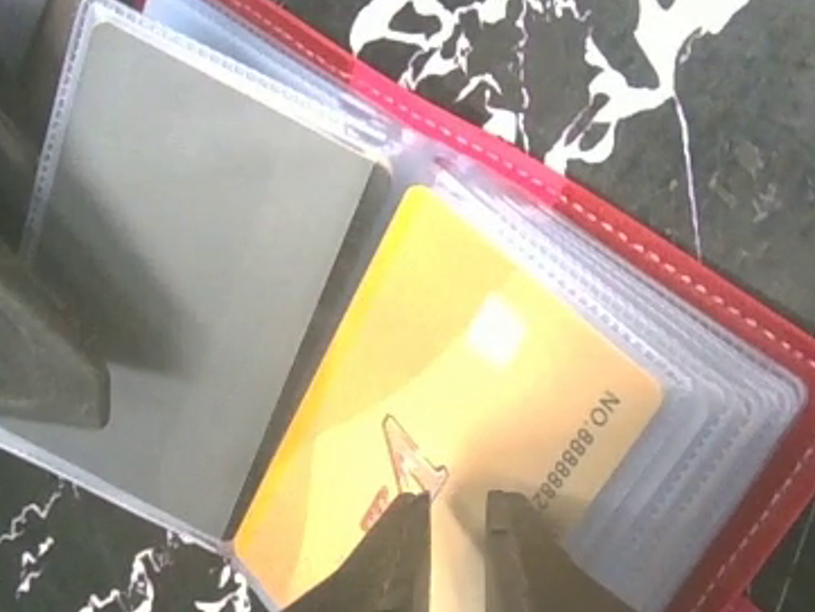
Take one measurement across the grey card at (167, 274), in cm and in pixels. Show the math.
Real size ≈ 5.4 cm
Edge pixels: (32, 217), (323, 341)
Size in pixels = √((323 - 32)² + (341 - 217)²) = 316 px
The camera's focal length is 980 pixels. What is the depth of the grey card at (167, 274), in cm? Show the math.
Distance from the camera = focal length · real size / size in pixels = 980 · 5.4 / 316 = 16.7 cm
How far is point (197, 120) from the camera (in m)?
0.159
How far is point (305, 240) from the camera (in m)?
0.167
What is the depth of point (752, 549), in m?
0.151
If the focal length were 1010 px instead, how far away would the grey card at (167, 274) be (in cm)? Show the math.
Distance from the camera = focal length · real size / size in pixels = 1010 · 5.4 / 316 = 17.3 cm
